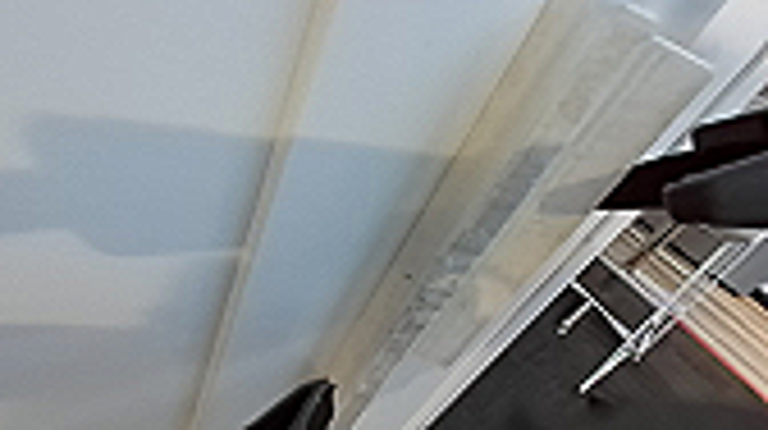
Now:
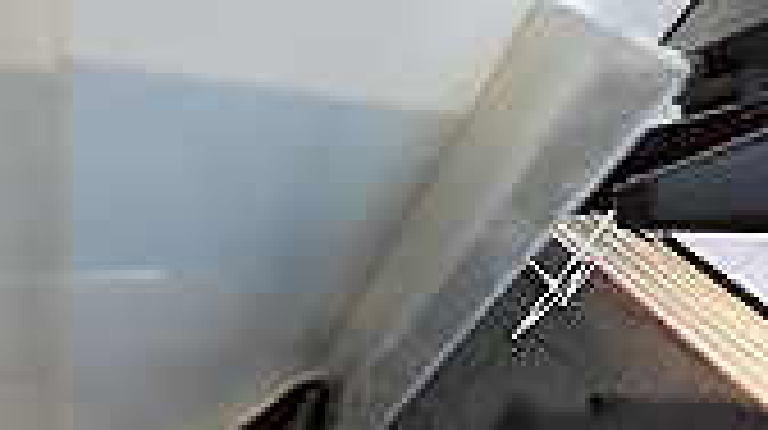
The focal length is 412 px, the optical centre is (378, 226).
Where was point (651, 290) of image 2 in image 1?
[737, 350]
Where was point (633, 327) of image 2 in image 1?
[714, 389]
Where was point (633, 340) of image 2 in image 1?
[717, 408]
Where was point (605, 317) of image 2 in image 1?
[684, 378]
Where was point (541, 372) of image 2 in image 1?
out of view
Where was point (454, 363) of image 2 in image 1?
[516, 413]
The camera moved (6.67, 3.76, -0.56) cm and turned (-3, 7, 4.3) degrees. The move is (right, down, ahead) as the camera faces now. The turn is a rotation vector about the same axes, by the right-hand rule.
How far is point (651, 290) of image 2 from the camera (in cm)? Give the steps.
In image 1: (737, 350)
Lens distortion: small
Without the rotation = (737, 350) rotated by (3, -7, -4.3) degrees = (660, 294)
Shift in x = 660 − 651 = 9 px, too small to triangulate
Estimated depth ≈ 263.9 cm
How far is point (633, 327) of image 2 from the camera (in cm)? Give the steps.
In image 1: (714, 389)
Lens distortion: small
Without the rotation = (714, 389) rotated by (3, -7, -4.3) degrees = (642, 331)
Shift in x = 642 − 633 = 9 px, too small to triangulate
Estimated depth ≈ 223.3 cm
